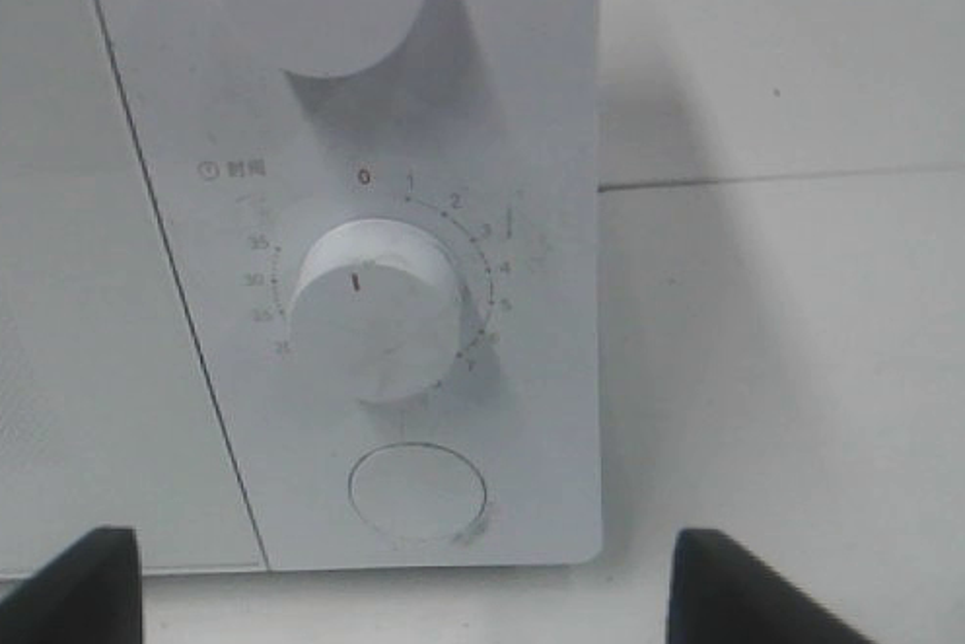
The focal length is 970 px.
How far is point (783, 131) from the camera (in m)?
0.51
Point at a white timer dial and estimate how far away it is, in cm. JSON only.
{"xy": [378, 292], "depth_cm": 19.5}
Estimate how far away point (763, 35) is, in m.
0.62
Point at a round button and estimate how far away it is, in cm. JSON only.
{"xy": [413, 491], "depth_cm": 25.0}
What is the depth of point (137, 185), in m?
0.21
